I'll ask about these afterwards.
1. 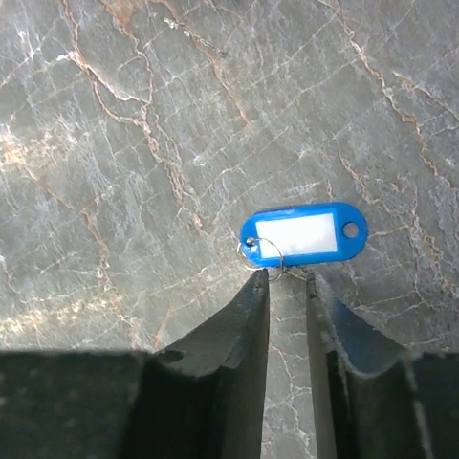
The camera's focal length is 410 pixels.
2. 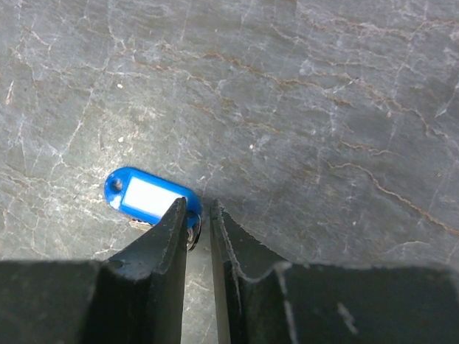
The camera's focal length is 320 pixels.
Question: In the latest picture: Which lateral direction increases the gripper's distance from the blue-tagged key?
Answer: Right

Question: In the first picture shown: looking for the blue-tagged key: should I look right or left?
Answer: Right

